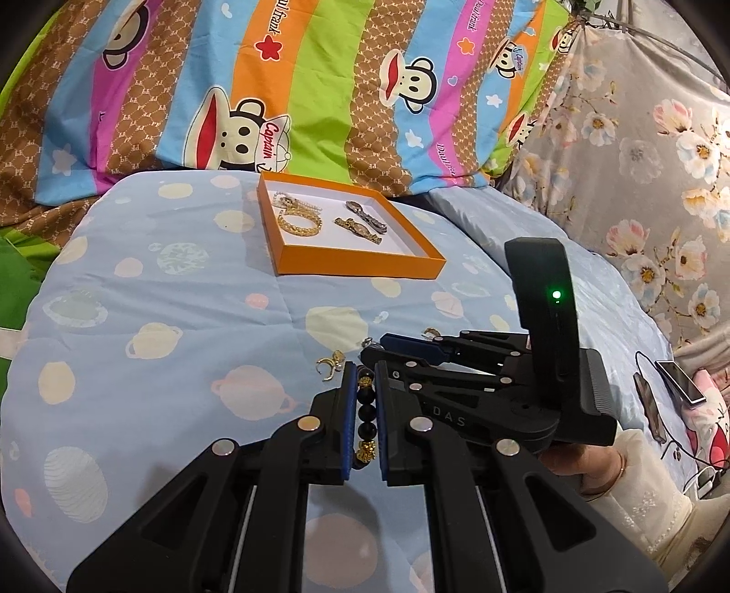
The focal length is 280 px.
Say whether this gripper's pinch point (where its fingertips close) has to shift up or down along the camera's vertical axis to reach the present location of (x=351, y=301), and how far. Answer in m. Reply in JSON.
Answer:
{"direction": "up", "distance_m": 0.030}

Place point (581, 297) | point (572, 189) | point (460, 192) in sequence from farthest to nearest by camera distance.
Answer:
1. point (572, 189)
2. point (460, 192)
3. point (581, 297)

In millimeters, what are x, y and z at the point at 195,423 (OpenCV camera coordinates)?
(-99, 74, 130)

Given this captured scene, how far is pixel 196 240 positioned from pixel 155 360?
145 millimetres

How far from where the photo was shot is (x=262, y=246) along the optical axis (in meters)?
0.28

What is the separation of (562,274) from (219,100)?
542mm

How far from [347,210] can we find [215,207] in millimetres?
204

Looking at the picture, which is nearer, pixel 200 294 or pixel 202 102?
pixel 200 294

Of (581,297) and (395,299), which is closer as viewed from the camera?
(395,299)

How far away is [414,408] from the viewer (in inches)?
3.40

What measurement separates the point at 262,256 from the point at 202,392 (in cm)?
15.5

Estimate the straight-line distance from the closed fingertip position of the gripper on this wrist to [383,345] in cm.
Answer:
9.5

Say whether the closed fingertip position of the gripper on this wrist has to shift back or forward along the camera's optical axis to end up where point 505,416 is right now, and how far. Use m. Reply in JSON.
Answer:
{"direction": "back", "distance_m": 0.022}

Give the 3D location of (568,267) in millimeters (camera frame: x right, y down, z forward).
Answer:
(85, -12, 95)

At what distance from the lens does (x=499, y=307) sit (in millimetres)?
376

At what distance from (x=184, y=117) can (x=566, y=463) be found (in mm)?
654

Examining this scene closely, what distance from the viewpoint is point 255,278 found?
9.41 inches

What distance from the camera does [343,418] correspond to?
0.08 m

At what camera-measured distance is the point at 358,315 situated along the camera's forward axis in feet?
0.83

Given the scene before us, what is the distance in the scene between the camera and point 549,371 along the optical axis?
10.7 cm

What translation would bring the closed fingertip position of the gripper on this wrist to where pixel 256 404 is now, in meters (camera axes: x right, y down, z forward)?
(-0.067, 0.033, 0.026)

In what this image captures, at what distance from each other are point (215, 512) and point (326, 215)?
382 mm

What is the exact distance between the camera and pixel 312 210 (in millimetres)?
371

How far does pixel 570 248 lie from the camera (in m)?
0.87

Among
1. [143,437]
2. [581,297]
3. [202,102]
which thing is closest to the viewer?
[143,437]

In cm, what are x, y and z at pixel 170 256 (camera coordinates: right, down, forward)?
(-18.0, -3.7, 21.5)

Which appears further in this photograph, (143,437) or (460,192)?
(460,192)
